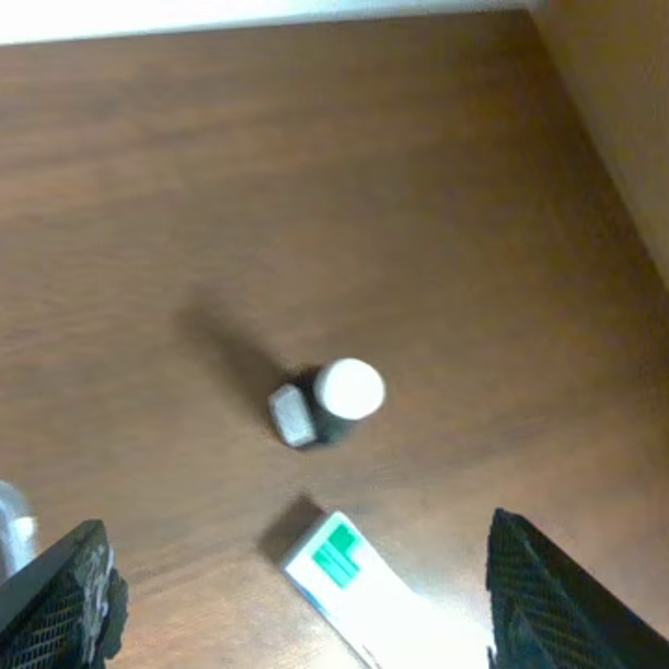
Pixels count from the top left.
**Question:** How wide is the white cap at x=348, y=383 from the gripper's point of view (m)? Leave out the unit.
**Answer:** 0.036

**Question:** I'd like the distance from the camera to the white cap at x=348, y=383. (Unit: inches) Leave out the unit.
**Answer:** 13.2

